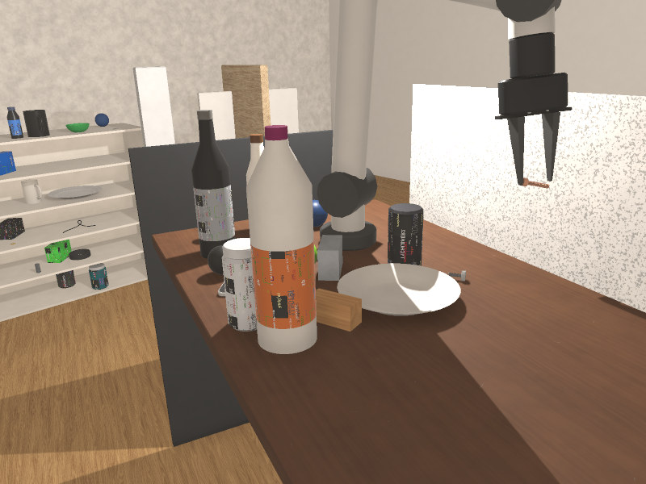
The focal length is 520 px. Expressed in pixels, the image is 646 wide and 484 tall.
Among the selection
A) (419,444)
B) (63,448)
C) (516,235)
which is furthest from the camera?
(63,448)

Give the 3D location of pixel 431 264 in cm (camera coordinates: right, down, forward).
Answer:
(21.6, 4.4, 103.6)

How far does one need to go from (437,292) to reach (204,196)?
494 mm

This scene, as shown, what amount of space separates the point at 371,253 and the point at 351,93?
1.076 feet

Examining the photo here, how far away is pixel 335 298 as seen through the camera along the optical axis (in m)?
0.809

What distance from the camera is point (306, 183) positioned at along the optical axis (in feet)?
2.234

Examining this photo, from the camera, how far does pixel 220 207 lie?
1.060m

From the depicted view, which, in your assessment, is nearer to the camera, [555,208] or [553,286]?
[553,286]

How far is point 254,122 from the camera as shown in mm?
2464

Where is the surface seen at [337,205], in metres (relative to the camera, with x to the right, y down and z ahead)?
(0.030, -0.077, 1.098)

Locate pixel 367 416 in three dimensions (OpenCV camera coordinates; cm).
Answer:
(5.2, 20.2, 60.3)

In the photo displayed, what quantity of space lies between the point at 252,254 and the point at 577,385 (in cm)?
44.9

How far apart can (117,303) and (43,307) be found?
0.346 m

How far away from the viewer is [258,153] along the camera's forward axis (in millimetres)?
1187

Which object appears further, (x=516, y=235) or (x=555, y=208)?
(x=516, y=235)

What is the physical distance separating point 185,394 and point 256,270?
3.287ft

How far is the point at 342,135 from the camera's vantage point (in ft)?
3.477

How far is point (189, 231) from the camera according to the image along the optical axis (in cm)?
127.2

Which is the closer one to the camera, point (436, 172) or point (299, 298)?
point (299, 298)

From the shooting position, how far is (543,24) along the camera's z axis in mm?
852

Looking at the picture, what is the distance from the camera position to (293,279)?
0.700 meters

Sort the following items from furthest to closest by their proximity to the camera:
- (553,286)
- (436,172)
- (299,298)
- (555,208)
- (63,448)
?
(63,448)
(436,172)
(555,208)
(553,286)
(299,298)

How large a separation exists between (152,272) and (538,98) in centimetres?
103.3
